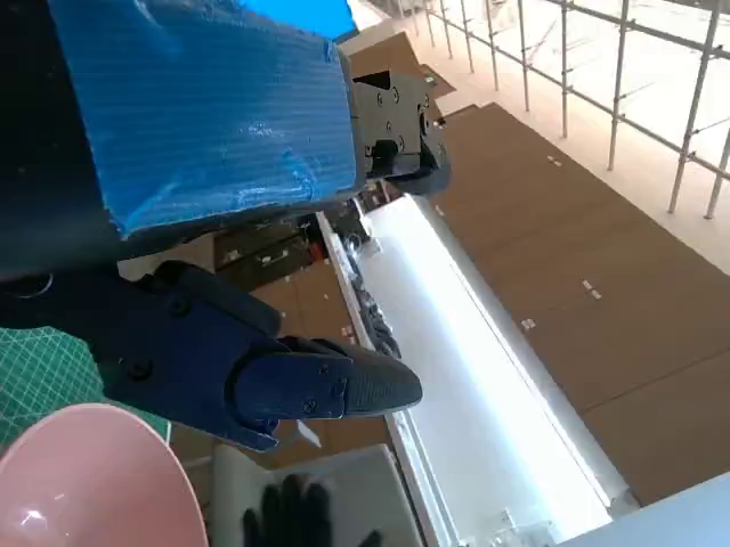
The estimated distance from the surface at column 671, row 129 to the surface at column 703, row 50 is 0.45 m.
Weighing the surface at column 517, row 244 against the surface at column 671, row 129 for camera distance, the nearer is the surface at column 517, row 244.
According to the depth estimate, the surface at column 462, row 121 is 3.31 m from the camera.
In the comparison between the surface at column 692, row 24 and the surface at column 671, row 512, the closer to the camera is the surface at column 671, row 512.
